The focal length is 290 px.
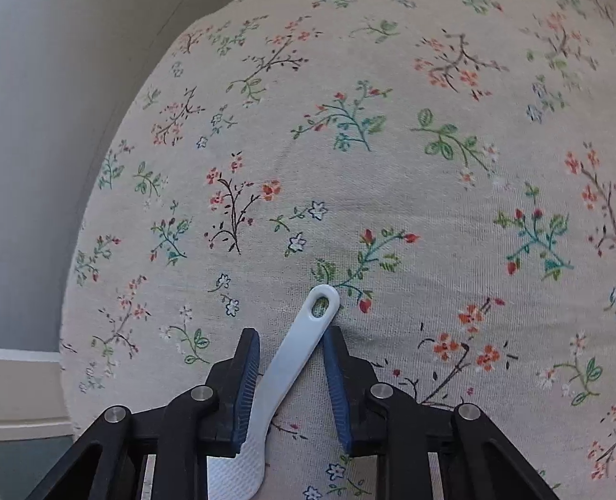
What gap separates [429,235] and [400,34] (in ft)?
0.42

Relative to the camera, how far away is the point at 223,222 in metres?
0.16

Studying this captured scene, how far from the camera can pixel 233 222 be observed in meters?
0.15

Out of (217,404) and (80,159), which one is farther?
(80,159)

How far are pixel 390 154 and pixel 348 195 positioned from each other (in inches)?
1.13

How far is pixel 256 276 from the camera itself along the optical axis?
142 millimetres

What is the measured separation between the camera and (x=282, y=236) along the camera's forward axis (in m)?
0.14

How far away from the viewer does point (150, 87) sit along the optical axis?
0.22 m

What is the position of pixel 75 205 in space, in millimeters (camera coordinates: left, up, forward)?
(305, 64, 292)

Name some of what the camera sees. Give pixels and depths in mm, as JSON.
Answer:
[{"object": "white rice paddle", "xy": [297, 360], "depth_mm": 122}]

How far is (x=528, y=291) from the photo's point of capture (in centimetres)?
9.5

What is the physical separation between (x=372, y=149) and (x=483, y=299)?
0.277 feet

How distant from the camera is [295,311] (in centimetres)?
13.1

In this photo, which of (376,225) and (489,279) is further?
(376,225)

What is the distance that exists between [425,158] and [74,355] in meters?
0.29

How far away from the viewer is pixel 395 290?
0.12 metres

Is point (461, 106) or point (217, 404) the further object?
point (461, 106)

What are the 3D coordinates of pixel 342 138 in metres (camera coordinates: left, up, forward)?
(-0.018, 0.056, 0.140)
